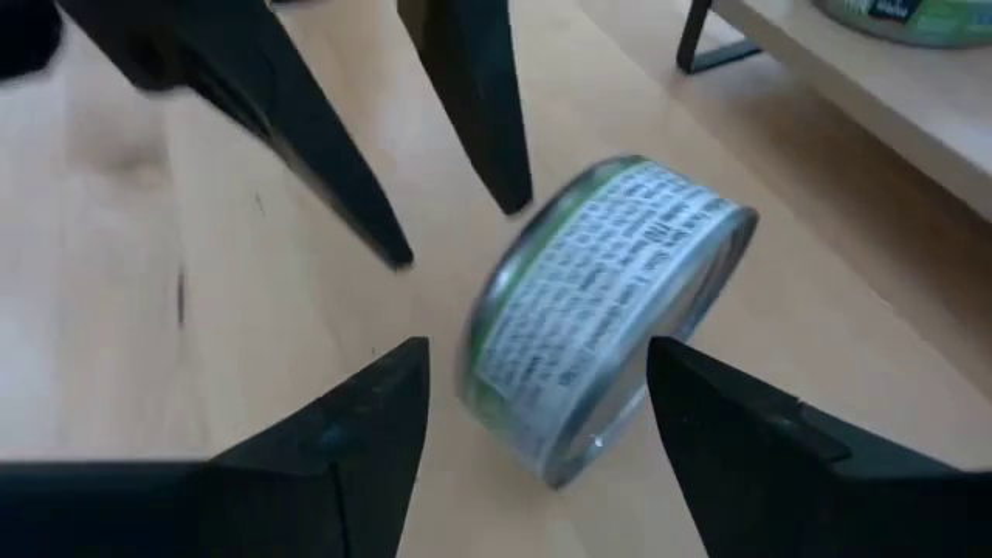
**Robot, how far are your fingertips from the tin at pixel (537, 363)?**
0.7 centimeters

